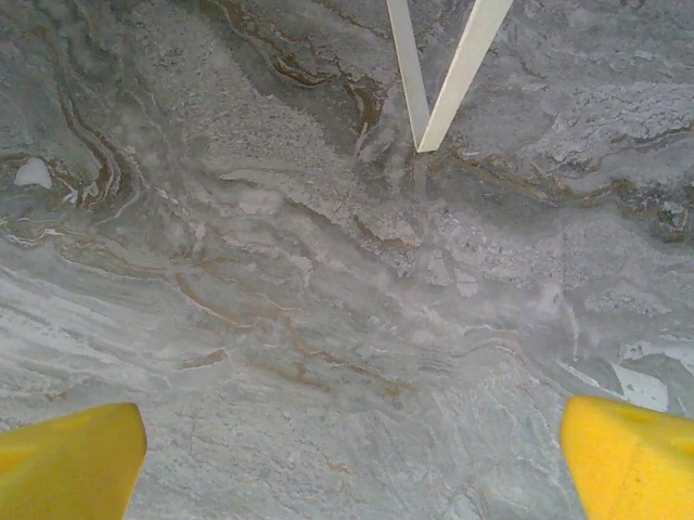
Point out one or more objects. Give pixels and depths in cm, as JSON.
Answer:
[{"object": "white shelf leg", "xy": [463, 64], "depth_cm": 15.8}]

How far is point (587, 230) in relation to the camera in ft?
0.786

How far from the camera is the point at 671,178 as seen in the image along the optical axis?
24.4 cm

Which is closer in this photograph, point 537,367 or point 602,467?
point 602,467

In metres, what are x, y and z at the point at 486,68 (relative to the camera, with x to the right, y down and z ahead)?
(0.083, -0.116, 0.254)

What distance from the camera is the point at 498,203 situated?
9.52 inches

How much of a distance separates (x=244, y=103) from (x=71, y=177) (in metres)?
0.110

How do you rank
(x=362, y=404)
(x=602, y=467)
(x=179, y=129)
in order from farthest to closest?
(x=179, y=129) > (x=362, y=404) > (x=602, y=467)

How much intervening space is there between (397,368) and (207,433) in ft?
0.350

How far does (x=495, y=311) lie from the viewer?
233 mm

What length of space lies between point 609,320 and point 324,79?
21.4cm

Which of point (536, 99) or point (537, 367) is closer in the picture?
point (537, 367)

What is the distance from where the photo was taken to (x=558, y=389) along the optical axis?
0.744 feet

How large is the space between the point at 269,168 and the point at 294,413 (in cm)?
13.7

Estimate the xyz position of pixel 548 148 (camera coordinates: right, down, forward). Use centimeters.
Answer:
(11.7, -6.5, 24.7)

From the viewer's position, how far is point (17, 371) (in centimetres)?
22.8

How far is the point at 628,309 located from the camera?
23.3 centimetres

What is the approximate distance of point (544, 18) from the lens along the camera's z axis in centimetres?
25.9
